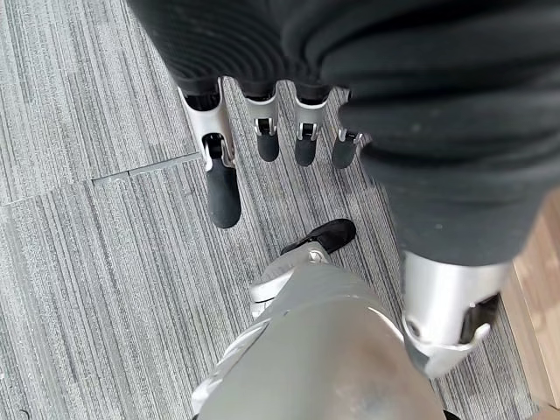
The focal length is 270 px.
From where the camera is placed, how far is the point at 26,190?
0.61 meters

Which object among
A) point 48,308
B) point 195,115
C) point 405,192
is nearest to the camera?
point 405,192

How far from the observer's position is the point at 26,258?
60.4cm

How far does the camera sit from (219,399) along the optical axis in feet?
0.45

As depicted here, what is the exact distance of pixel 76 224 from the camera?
0.61 m

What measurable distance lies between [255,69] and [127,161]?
0.66 meters

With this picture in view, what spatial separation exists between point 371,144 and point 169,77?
0.72 meters

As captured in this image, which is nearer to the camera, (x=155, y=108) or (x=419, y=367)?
(x=419, y=367)

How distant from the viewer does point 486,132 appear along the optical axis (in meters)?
0.05

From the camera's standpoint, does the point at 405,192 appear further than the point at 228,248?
No

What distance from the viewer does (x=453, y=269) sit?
6.6cm

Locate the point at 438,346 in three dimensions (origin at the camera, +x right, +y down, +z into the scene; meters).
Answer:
(0.045, 0.036, 0.081)

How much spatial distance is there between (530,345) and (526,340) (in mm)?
12

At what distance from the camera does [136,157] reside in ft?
2.06

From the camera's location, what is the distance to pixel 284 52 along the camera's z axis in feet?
0.23

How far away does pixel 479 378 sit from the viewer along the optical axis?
64.7 cm

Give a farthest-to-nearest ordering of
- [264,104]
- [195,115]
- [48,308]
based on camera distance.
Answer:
[48,308]
[264,104]
[195,115]

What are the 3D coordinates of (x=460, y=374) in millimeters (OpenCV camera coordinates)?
(409, 353, 644)

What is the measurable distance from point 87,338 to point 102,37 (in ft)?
2.23

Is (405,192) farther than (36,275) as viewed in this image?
No

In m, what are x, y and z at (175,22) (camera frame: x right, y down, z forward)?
(-0.025, -0.047, 0.064)

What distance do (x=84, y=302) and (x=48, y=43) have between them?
0.60 metres

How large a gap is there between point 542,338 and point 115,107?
3.535 ft
